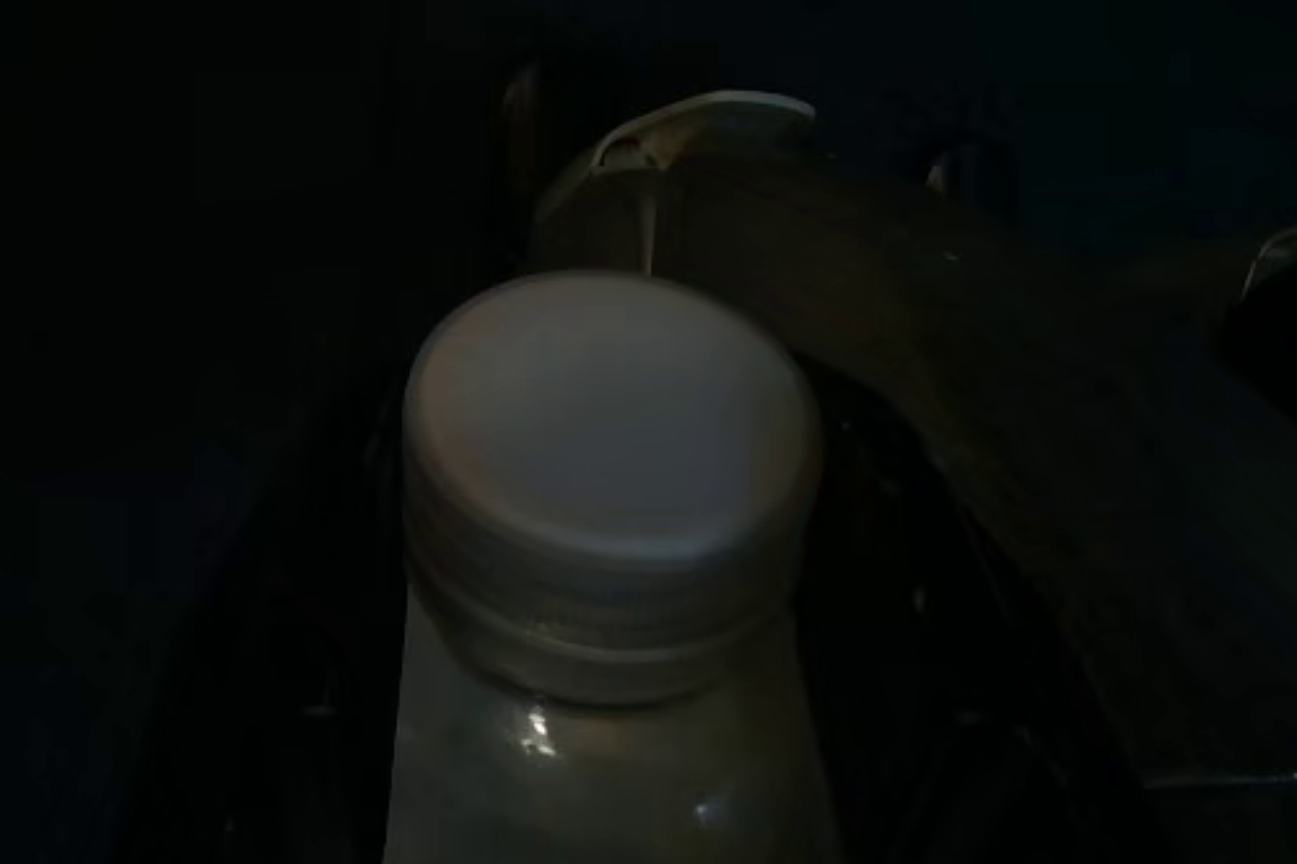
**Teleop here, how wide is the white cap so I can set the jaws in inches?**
Approx. 1.2 in

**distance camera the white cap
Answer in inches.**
Approx. 3.3 in

